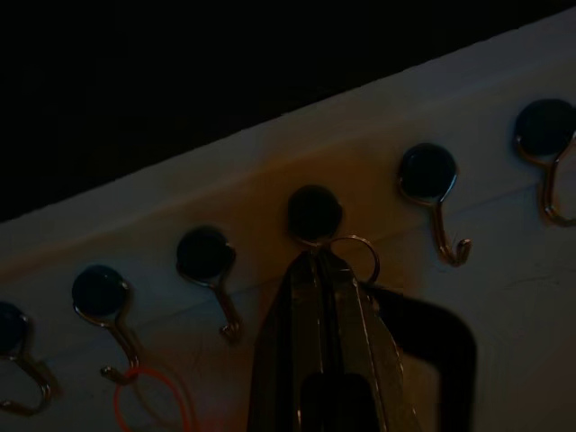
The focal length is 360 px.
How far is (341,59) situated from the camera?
0.406 feet

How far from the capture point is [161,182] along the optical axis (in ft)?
0.411

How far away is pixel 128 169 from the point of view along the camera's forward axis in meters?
0.127

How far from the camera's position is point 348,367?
6.7cm

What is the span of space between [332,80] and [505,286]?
9.4cm

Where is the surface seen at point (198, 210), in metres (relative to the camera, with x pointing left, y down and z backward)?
(0.031, -0.003, -0.125)

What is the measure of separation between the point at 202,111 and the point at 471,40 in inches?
3.66

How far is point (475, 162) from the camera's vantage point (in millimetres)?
121

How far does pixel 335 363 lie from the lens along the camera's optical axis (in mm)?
69

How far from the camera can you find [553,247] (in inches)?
4.98

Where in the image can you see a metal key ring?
(354,254)

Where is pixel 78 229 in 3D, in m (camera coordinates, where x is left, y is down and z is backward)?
(0.074, 0.004, -0.127)

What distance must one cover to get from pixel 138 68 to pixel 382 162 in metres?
0.090

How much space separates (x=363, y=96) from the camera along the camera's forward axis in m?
0.121

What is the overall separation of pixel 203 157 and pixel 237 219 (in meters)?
0.024
